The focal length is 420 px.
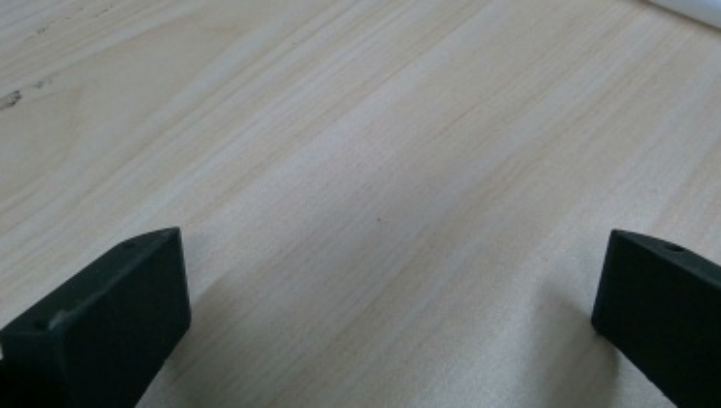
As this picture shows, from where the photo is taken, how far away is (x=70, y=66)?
0.135 meters

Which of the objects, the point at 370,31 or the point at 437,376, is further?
the point at 370,31

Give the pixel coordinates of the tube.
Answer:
(689, 0)

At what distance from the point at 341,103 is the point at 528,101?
0.057 meters

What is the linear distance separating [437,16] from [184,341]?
129mm

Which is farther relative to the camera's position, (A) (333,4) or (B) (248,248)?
(A) (333,4)

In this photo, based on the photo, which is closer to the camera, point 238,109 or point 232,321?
point 232,321

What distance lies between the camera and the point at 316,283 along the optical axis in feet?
0.335

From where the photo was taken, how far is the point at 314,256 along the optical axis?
10.6 cm

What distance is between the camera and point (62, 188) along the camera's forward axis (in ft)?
0.374

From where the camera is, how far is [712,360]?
0.204ft

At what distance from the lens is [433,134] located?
12.4 cm

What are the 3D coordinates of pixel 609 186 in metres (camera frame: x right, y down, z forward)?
(0.068, -0.005, 0.116)

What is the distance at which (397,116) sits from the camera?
4.98 inches

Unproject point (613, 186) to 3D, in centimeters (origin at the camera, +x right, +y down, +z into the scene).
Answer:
(6.9, -0.5, 11.6)

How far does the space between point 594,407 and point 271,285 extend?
77 mm

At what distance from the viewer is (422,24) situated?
146 millimetres
